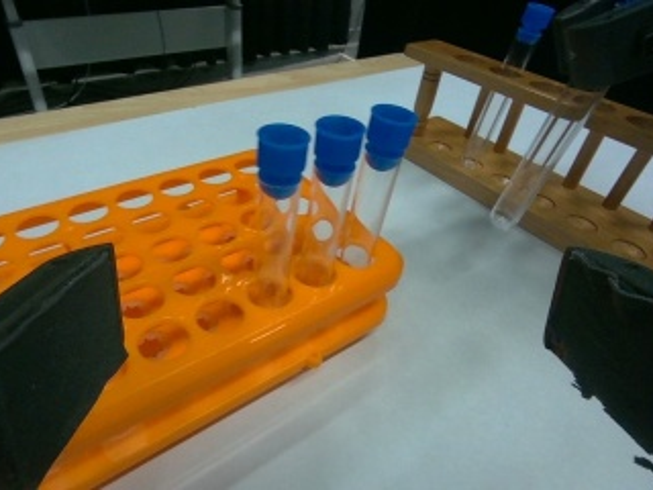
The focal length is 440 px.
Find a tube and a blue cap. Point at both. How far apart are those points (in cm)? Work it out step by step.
Tube: at (337, 127), depth ≈ 14.6 cm
Blue cap: at (284, 139), depth ≈ 13.4 cm
Offset across the image ≈ 1.9 cm
Depth offset = 14.6 − 13.4 = 1.2 cm
Total distance = √(offset across the image² + depth offset²) = √(1.9² + 1.2²) = 2.2 cm
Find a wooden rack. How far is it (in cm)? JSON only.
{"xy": [576, 219], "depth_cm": 29.6}
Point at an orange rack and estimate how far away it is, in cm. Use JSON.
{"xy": [217, 348], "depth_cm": 15.5}
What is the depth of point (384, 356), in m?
0.216
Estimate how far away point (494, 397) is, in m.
0.203
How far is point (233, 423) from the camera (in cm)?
18.4
